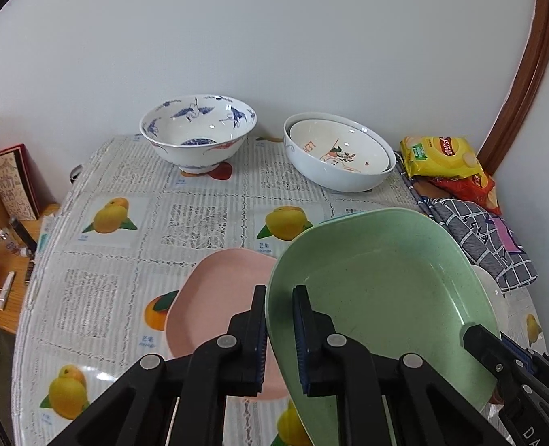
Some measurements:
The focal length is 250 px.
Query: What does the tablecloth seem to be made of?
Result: Printed fabric
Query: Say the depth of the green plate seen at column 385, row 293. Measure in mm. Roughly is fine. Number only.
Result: 142
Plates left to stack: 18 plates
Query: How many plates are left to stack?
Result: 18 plates
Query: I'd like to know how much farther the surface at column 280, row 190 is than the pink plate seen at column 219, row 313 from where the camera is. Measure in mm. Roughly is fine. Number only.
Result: 141
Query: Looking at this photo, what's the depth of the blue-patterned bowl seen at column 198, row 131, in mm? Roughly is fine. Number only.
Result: 413
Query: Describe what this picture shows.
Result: A black gripper is at a table with a lemon-print cloth, where there are plates, bowls and some bright packets near the wall.
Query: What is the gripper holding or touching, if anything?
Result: The gripper appears to be holding a green plate.
